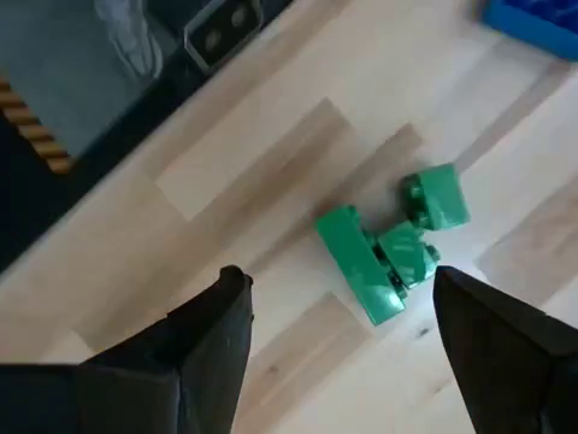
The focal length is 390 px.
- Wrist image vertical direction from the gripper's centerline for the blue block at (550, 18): up
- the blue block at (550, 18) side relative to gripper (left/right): right
